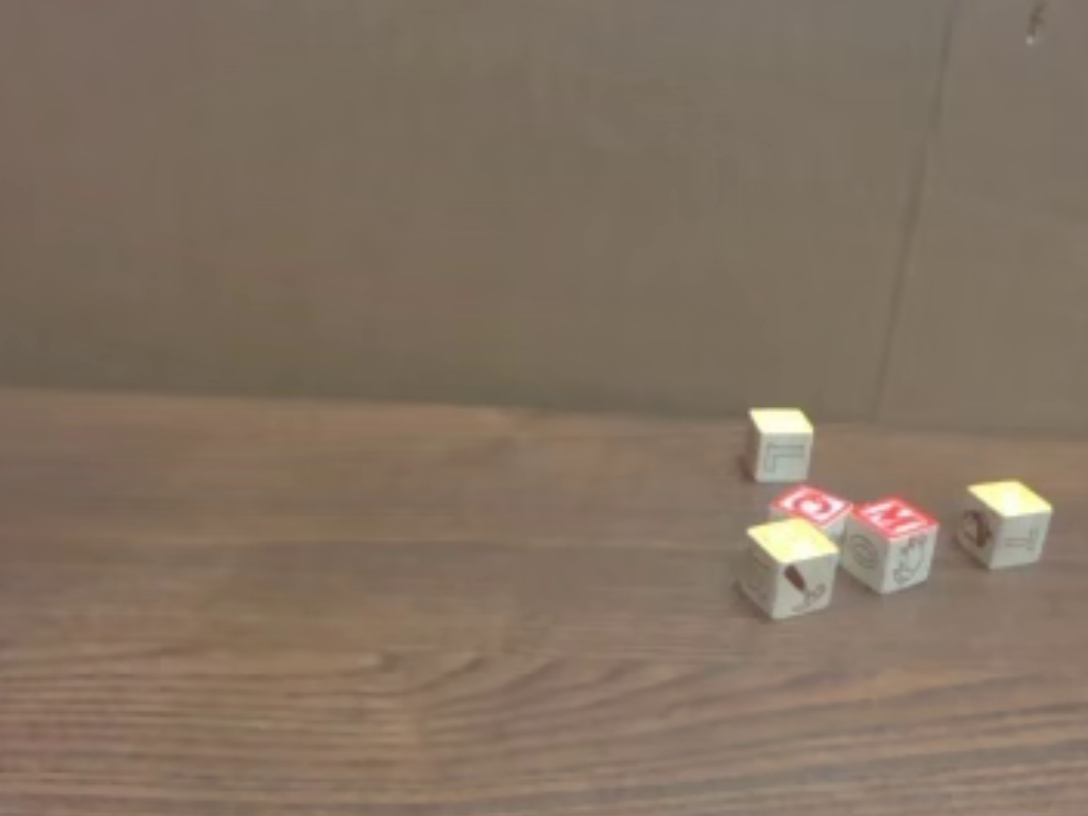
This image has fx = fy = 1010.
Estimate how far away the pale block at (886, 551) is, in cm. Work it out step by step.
Real size ≈ 4.5 cm
Opposite edges: (880, 592), (896, 498)
Size in pixels = √((896 − 880)² + (592 − 498)²) = 95 px
Depth = focal length × real size / size in pixels = 1010 × 4.5 / 95 = 47.8 cm
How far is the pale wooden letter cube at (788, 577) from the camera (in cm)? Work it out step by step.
Real size ≈ 4.2 cm
Opposite edges: (788, 520), (788, 616)
Size in pixels = 616 − 520 = 96 px
Depth = focal length × real size / size in pixels = 1010 × 4.2 / 96 = 44.2 cm
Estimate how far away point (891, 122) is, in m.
0.544
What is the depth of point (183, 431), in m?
0.566
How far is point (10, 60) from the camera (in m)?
0.533
